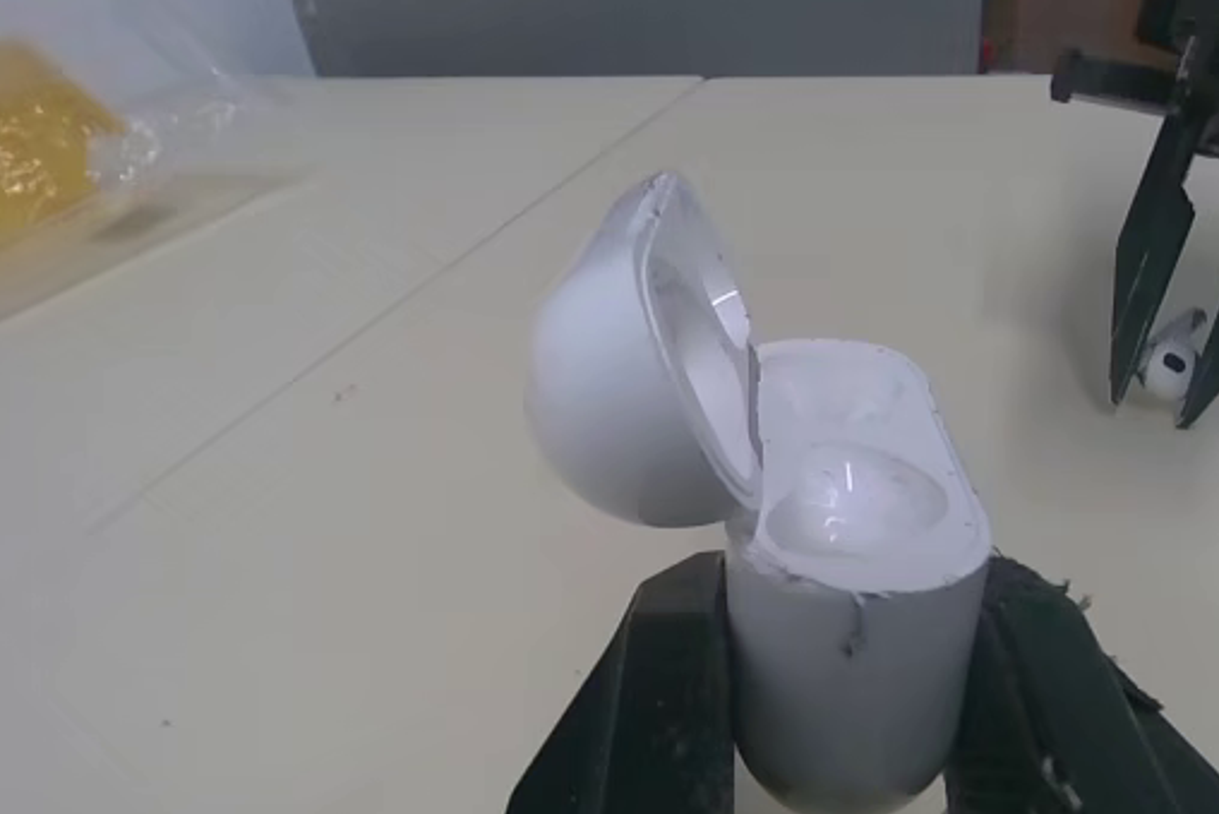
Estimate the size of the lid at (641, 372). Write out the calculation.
True size: about 3.0 cm
Opposite edges: (637, 186), (646, 522)
Size in the image = sqrt((646 - 637)^2 + (522 - 186)^2) = 336 px
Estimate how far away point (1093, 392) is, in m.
0.257
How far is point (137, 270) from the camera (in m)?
0.392
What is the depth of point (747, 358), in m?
0.087
